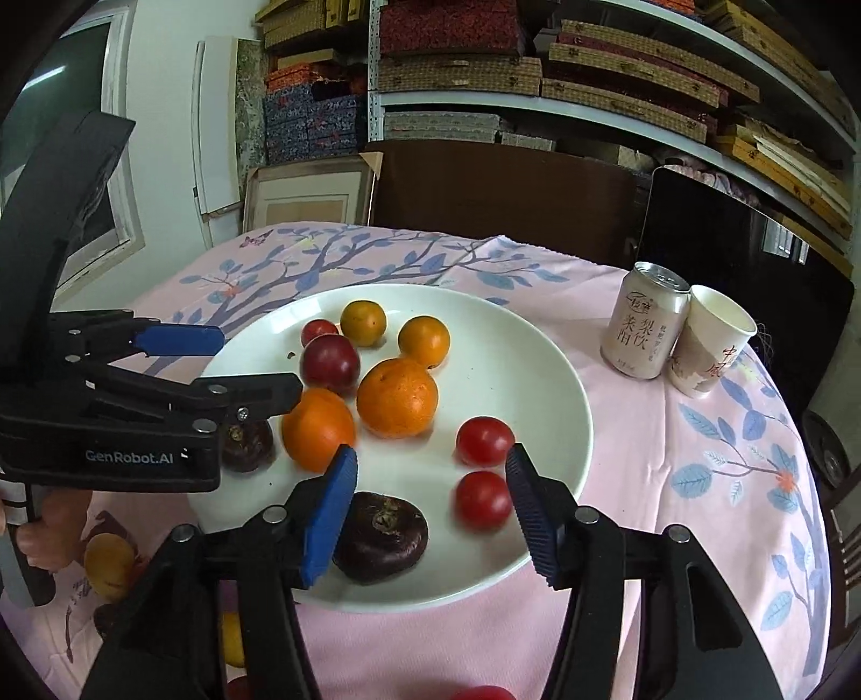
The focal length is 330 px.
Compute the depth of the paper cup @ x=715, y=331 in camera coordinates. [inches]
about 7.4 in
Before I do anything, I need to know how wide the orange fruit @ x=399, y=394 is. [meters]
about 0.045 m
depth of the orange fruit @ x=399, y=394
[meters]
about 0.174 m
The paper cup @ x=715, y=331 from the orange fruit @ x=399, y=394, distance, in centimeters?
about 24.2 cm
